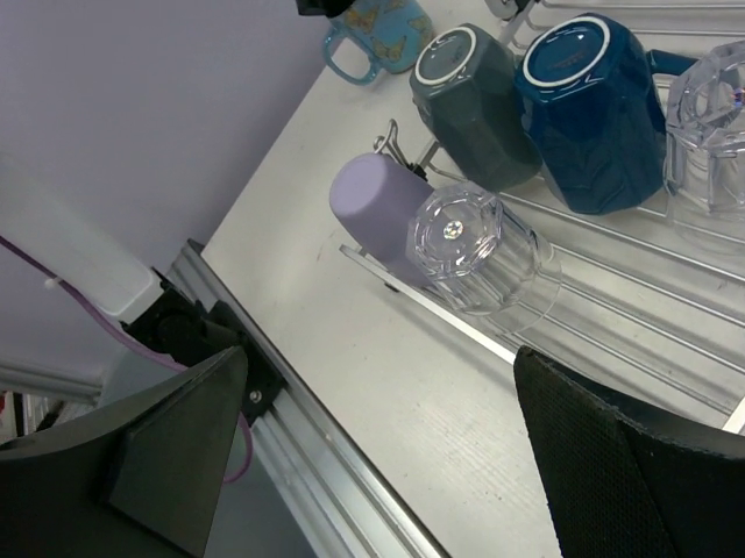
Q1. If an outpainting tool extended the scene outward past the dark blue mug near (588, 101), away from the purple cup, which border would grow, left or right?
A1. right

Q2. Always grabbing the leftmost remaining item in view, which of the dark blue mug or the purple cup gets picked second?
A2. the dark blue mug

Q3. The rack near (647, 313) sits toward which compass direction, east or west, if this photo was taken with the camera level and looking north?
A3. east

Q4. Would the part of the rack near (647, 313) survive a crop that discards the right half of the image?
A4. no

